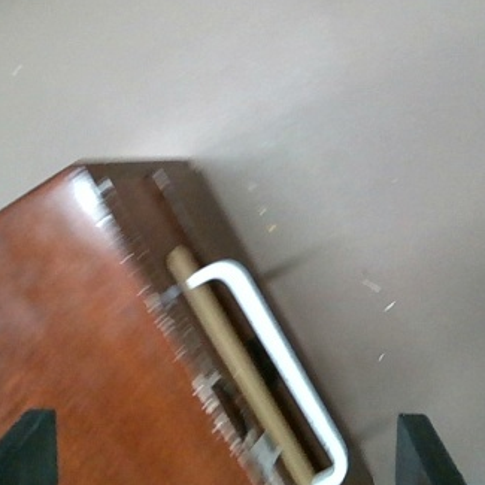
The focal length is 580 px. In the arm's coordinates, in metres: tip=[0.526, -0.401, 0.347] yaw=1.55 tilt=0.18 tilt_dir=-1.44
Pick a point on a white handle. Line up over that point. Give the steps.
White handle: pixel (232, 275)
Going straight down, the gripper lands at: (326, 231)
Gap right in the image ≈ -0.047 m
Gap up in the image ≈ -0.004 m
Image right, in the arm's axes = (cos(yaw), sin(yaw)) = (cos(1.55), sin(1.55)) = (0.021, 1.000)
Image up, in the arm's axes = (-sin(yaw), cos(yaw)) = (-1.000, 0.021)
Move = gap right * image right + gap up * image up = -0.047 * (0.021, 1.000) + (-0.004) * (-1.000, 0.021) = (0.003, -0.047) m
New position = tip + move = (0.526, -0.401) + (0.003, -0.047) = (0.529, -0.448) m
Length of the move = sqrt(0.003^2 + (-0.047)^2) = 0.047 m
Lined up already (within 0.02 m)? 0.047 >= 0.02, so no
